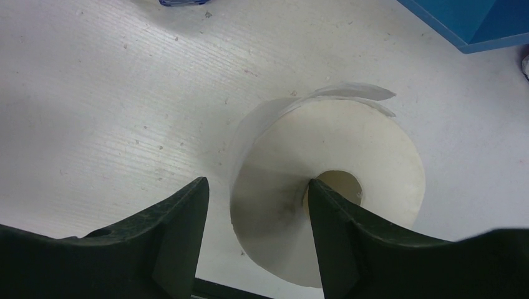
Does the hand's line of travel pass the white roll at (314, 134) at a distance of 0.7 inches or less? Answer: No
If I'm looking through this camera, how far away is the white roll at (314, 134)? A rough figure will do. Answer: 5 inches
